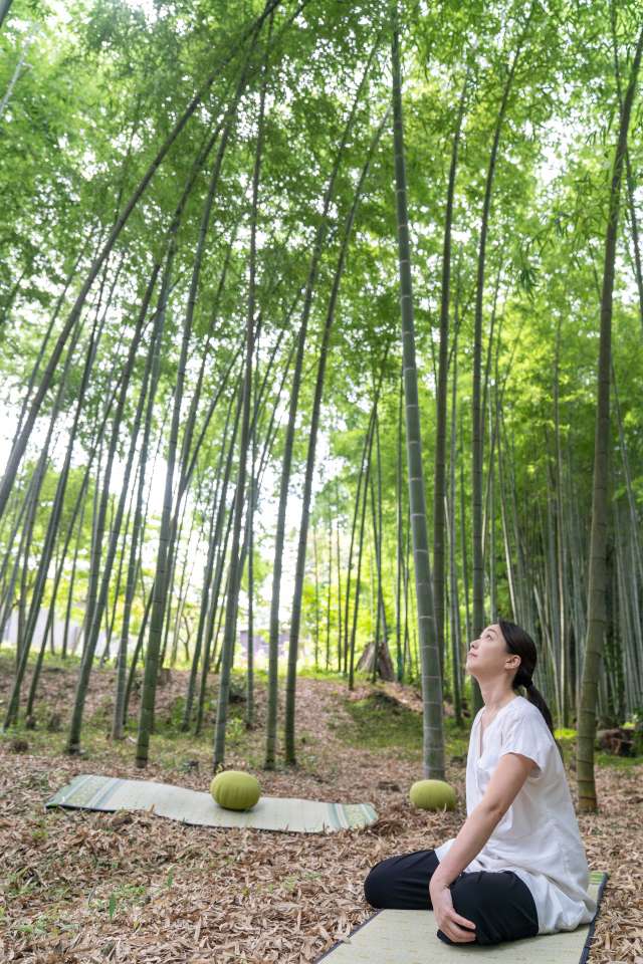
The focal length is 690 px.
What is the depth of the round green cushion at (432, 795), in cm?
352.7
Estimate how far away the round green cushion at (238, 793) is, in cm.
345.3
